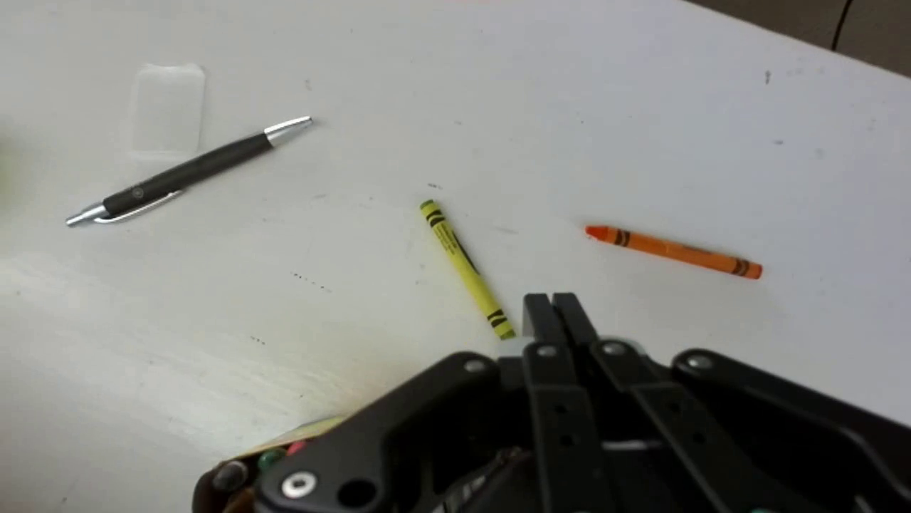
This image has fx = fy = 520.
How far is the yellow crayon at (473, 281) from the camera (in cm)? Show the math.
True size ~ 8.1 cm
Endpoints: (425, 201), (508, 337)
Apparent size = sqrt((508 - 425)**2 + (337 - 201)**2) = 159 px
Depth = focal length * true size / apparent size = 520 * 8.1 / 159 = 26.5 cm
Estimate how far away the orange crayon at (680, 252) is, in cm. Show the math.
True size ~ 9.0 cm
Endpoints: (585, 229), (761, 272)
Apparent size = sqrt((761 - 585)**2 + (272 - 229)**2) = 181 px
Depth = focal length * true size / apparent size = 520 * 9.0 / 181 = 25.9 cm
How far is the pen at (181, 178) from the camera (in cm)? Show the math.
True size ~ 12.7 cm
Endpoints: (89, 220), (311, 120)
Apparent size = sqrt((311 - 89)**2 + (220 - 120)**2) = 243 px
Depth = focal length * true size / apparent size = 520 * 12.7 / 243 = 27.2 cm
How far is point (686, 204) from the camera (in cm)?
27.4
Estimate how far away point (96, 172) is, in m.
0.282
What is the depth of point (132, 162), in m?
0.283
